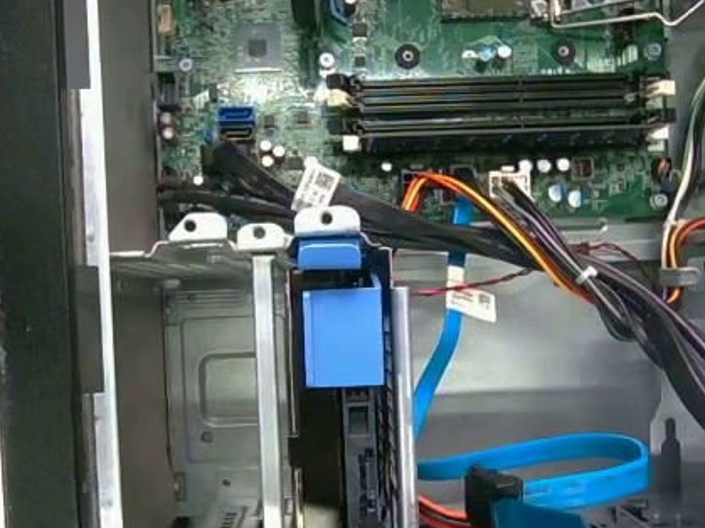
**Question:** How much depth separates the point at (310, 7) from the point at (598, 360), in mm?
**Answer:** Approximately 59 millimetres.

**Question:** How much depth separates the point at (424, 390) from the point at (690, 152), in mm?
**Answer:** Approximately 57 millimetres.

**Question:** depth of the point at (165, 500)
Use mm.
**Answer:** Somewhere near 292 millimetres.

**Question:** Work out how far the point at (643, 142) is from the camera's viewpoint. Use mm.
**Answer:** 327 millimetres.

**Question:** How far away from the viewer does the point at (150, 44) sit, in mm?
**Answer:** Depth: 317 millimetres.

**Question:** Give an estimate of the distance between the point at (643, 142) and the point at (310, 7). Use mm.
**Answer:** It comes to 170 millimetres.

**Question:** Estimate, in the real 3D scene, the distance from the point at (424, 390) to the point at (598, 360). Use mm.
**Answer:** It comes to 120 millimetres.

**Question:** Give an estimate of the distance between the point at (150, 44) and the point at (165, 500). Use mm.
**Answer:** Straight line: 211 millimetres.

